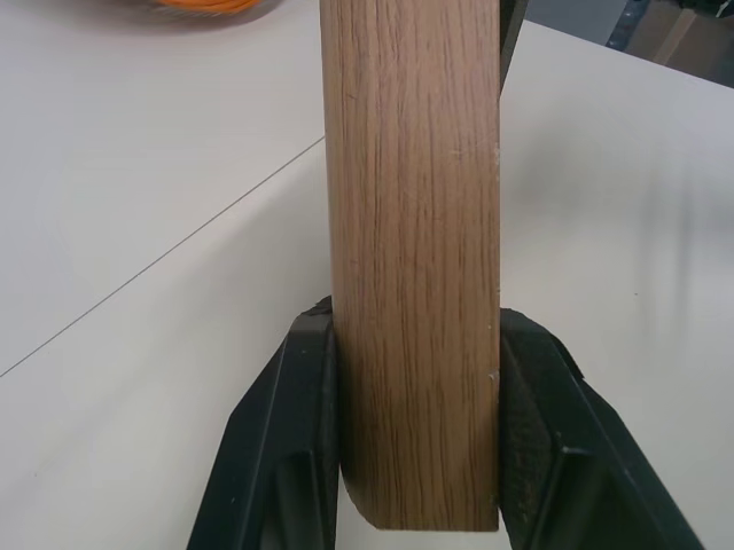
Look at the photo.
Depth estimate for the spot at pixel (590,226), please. The camera is 12.0 inches from the spot at pixel (590,226).
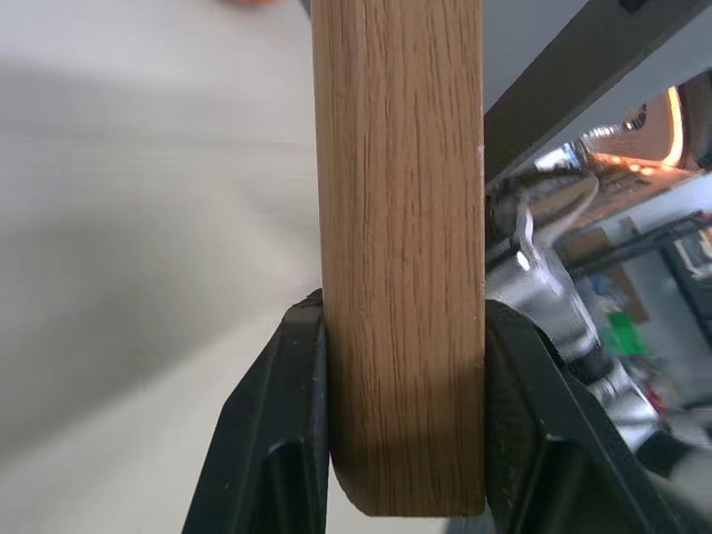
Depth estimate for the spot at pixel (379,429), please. The camera is 2.9 inches from the spot at pixel (379,429).
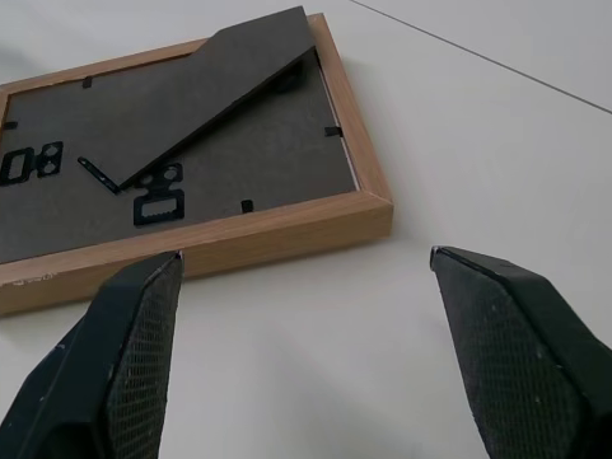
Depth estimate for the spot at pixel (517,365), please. The camera is 2.9 inches from the spot at pixel (517,365).
